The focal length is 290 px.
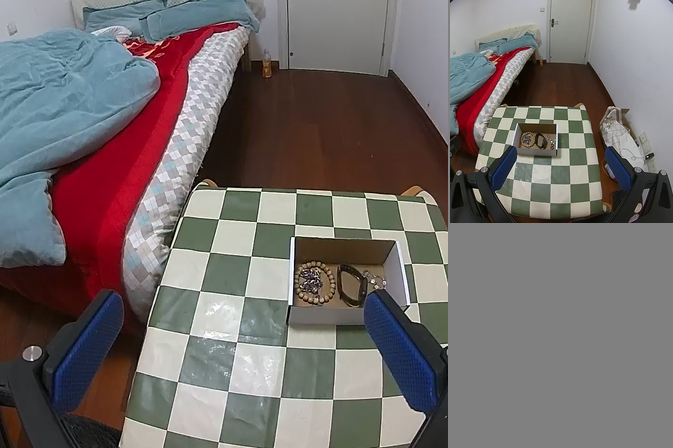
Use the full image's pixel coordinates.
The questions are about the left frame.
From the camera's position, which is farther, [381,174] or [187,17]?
[187,17]

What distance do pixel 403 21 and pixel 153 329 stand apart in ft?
7.860

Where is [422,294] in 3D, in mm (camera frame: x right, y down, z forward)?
(345, 131, 417)

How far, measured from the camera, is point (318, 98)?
1762 millimetres

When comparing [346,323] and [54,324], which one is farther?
[54,324]

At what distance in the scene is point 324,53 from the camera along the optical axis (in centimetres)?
195.9

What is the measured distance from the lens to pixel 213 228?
0.573m

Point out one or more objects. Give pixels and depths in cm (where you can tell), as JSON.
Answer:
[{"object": "wooden bead bracelet", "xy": [331, 282]}, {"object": "shallow cardboard box", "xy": [399, 263], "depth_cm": 39.1}, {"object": "green-and-white checked table", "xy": [240, 382], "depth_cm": 38.2}, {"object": "bed", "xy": [87, 148], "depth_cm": 67.2}]

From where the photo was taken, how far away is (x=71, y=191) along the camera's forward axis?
603 mm

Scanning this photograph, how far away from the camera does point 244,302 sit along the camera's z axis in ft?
1.530

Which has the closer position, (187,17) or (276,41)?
(187,17)

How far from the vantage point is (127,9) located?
173.1 cm

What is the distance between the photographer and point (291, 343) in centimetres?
41.2

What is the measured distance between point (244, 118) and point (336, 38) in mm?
1125

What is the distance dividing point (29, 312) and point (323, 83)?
2.288 metres

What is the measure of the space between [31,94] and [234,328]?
886 mm

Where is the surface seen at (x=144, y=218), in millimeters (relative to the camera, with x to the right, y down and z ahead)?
(-162, -10, 584)

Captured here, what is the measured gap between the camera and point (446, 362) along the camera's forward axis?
59 millimetres
